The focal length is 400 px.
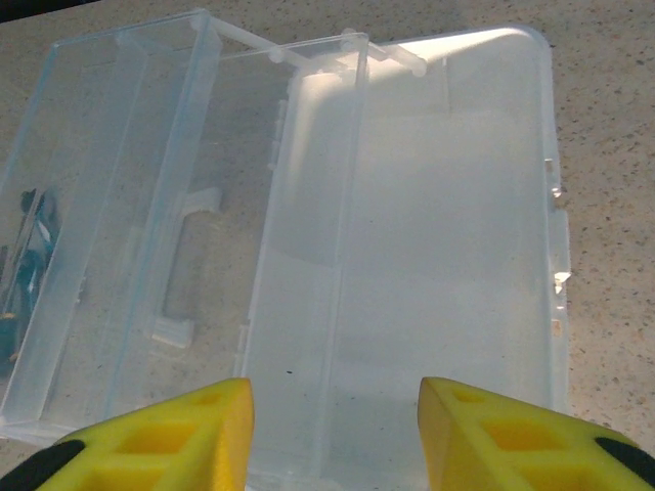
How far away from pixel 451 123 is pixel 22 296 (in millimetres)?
421

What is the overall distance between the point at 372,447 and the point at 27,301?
0.348 meters

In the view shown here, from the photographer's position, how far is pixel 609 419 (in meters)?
0.216

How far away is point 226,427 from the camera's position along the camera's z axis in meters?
0.073

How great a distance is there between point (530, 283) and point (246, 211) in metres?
0.218

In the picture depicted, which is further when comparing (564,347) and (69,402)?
(69,402)

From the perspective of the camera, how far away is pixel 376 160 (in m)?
0.310

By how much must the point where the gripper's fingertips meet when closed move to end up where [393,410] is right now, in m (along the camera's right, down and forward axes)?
(0.039, 0.066, 0.157)

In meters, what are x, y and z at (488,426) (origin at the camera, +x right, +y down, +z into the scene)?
(0.028, 0.030, 0.069)

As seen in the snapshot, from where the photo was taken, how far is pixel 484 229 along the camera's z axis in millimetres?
268

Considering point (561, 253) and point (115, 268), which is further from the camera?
point (115, 268)

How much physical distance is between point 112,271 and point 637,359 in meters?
0.392

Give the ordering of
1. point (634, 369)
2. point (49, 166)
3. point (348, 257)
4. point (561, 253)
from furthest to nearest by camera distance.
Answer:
1. point (49, 166)
2. point (348, 257)
3. point (634, 369)
4. point (561, 253)

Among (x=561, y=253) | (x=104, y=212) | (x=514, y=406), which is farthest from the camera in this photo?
(x=104, y=212)

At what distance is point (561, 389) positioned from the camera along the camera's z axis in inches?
8.81

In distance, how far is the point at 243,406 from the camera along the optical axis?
84 mm

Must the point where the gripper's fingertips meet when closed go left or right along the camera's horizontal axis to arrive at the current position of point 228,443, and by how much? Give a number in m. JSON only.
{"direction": "left", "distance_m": 0.020}

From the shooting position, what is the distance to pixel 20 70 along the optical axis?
20.08 inches

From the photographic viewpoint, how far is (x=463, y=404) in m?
0.074

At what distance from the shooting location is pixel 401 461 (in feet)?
0.787

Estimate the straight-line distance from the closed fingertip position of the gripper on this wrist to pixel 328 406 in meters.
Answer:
0.182

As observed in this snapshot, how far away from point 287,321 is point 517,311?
0.154 m

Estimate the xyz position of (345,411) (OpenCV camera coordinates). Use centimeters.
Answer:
(1.1, 10.5, 25.9)

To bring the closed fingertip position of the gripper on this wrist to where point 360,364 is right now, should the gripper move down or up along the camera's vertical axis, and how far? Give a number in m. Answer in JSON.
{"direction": "down", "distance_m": 0.042}

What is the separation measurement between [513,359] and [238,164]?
26.0 centimetres

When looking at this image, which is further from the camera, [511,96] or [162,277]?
[162,277]

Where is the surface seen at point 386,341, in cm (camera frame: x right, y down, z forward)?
(3.8, 6.0, 26.5)
